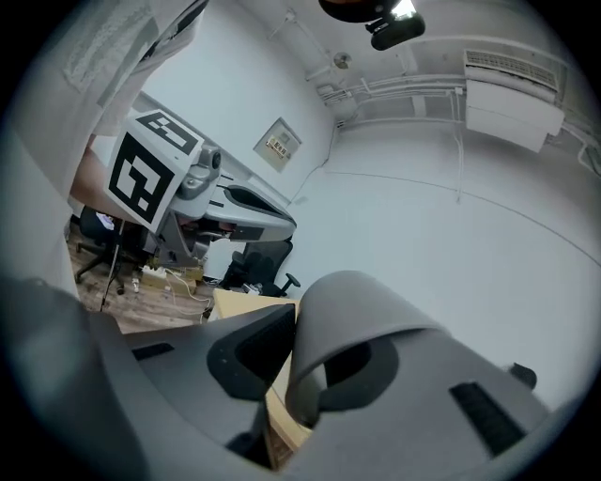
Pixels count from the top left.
Query: How far back from the lens is the point at (309, 117)? Answer in a sentence.
Result: The estimated depth of the point at (309, 117) from the camera is 1.531m.
Query: what depth is the point at (315, 270) at
Answer in a sentence.
Result: The estimated depth of the point at (315, 270) from the camera is 1.349m.
Query: Distance of the point at (197, 299) from the lens? Answer in a sentence.
Result: The range from the camera to the point at (197, 299) is 1.085m.
Query: What distance is there between the point at (319, 231) and the point at (415, 157)? Answer in a sentence.
Result: The point at (319, 231) and the point at (415, 157) sit about 1.291m from each other.
Query: Estimate the distance that separates the point at (309, 117) and the point at (197, 299). Answer in a sentence.
Result: Taking depth into account, the point at (309, 117) and the point at (197, 299) are 2.449m apart.
Query: distance the point at (427, 237) and the point at (315, 270)
Answer in a sentence.
Result: The distance from the point at (427, 237) to the point at (315, 270) is 0.996m.
Query: How far does the point at (415, 157) lie from the point of view of this shot? Answer in a sentence.
Result: The camera's distance to the point at (415, 157) comes out to 1.088m.
Query: More than 2m between the camera and the point at (197, 292)? Yes or no?
Result: No
